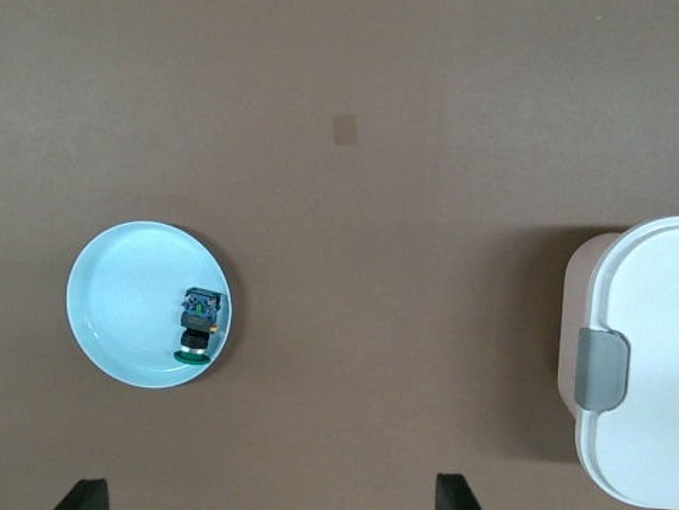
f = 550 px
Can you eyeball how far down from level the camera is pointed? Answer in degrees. 82
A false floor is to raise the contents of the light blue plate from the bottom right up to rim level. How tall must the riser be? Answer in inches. 0.6
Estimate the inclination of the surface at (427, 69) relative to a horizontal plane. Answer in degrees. 0
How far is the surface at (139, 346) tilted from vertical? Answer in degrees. 89
